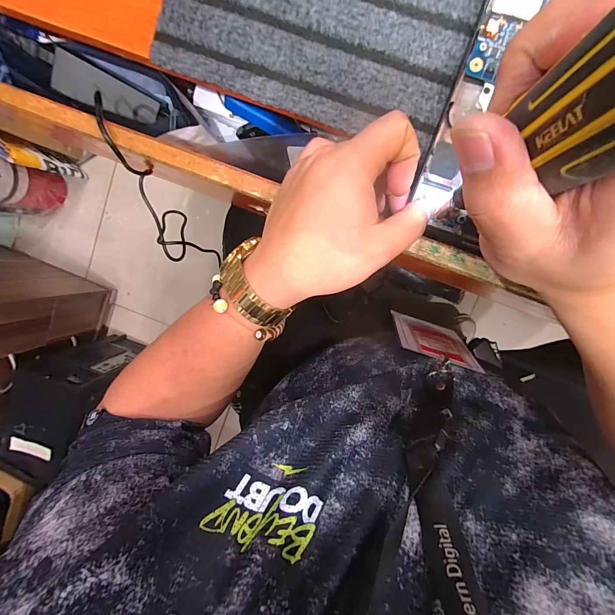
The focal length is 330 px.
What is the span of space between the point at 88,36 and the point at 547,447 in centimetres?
53.4

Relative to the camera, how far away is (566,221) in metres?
0.125

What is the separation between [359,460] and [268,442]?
0.233 feet

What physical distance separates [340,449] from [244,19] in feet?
1.098

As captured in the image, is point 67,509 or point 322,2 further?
point 322,2

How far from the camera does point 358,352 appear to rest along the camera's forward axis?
0.380 metres

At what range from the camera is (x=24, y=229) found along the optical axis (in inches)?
46.66

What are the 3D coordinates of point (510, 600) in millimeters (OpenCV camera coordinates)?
(115, 166, 185)

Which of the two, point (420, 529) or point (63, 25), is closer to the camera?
point (420, 529)

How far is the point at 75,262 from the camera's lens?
116.5 cm

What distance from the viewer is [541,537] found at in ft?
0.704

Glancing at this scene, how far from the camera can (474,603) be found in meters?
0.178

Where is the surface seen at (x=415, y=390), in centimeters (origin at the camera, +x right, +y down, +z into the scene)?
(10.6, 8.1, 32.1)

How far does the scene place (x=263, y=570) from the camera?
0.573ft

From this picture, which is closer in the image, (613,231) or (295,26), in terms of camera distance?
(613,231)

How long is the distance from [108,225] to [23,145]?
11.78 inches

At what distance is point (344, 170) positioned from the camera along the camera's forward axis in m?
0.196

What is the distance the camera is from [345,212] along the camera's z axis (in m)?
0.200

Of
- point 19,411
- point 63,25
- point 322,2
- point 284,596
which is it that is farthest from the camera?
point 19,411

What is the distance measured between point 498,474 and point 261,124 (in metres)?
0.404

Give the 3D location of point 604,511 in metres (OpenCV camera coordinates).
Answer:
(0.207, 0.142, 0.227)

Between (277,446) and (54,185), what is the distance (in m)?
1.273

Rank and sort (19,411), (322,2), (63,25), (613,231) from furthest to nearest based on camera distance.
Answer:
(19,411)
(63,25)
(322,2)
(613,231)
